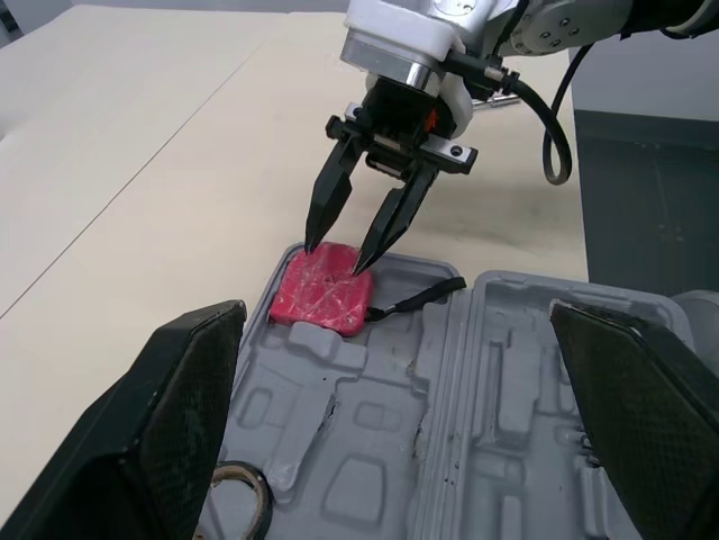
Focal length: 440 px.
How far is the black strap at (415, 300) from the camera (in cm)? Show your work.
Physical size ≈ 6.4 cm
Edges: (366, 319), (464, 282)
Apparent size = √((464 − 366)² + (319 − 282)²) = 105 px
Distance = focal length × physical size / apparent size = 440 × 6.4 / 105 = 26.8 cm
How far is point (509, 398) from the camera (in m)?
0.226
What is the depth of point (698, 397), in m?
0.061
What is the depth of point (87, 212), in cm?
38.2
